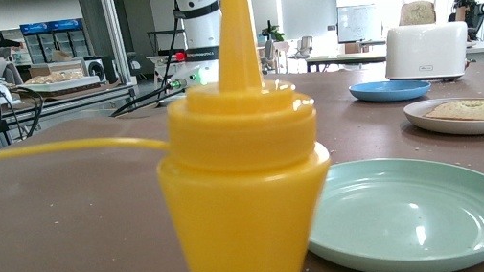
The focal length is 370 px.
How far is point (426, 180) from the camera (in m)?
0.385
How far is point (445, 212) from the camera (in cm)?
33.2
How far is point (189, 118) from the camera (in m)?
0.075
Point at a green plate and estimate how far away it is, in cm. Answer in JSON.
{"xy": [406, 217], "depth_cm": 32.8}
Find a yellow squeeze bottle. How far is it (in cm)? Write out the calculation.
Position in the image: (242, 171)
Opposite edges: (159, 166), (315, 205)
Size in pixels = √((315 - 159)² + (205 - 166)²) = 161 px
True size ≈ 3.6 cm
Distance from the camera = focal length × true size / size in pixels = 370 × 3.6 / 161 = 8.3 cm
